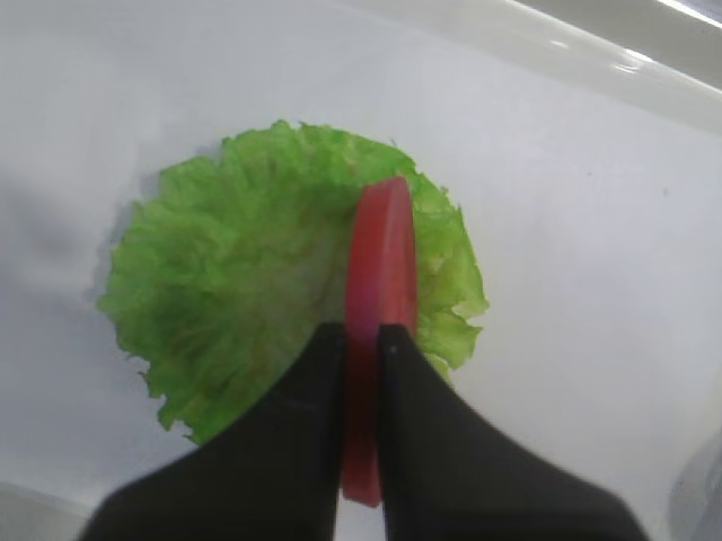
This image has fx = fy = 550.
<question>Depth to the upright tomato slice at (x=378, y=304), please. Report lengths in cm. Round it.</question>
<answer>about 12 centimetres</answer>
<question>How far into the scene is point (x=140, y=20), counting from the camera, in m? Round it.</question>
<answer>about 0.19 metres</answer>
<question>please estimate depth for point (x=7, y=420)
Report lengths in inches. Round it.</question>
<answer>about 8 inches</answer>
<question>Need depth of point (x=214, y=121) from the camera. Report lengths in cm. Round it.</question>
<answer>about 19 centimetres</answer>
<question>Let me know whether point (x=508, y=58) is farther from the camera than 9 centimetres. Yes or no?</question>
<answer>yes</answer>
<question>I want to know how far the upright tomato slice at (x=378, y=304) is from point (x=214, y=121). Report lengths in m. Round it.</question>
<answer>about 0.11 metres</answer>
